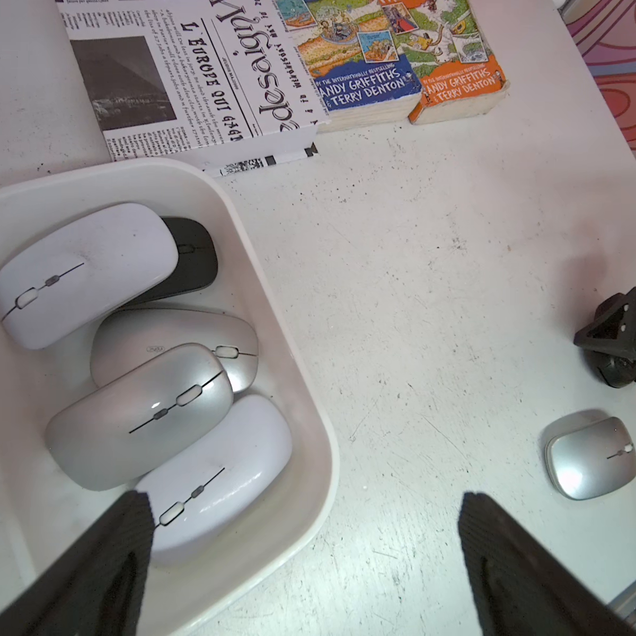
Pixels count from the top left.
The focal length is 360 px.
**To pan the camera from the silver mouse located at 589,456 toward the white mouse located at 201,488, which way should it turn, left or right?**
left

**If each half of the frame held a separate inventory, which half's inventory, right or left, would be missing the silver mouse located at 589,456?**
left

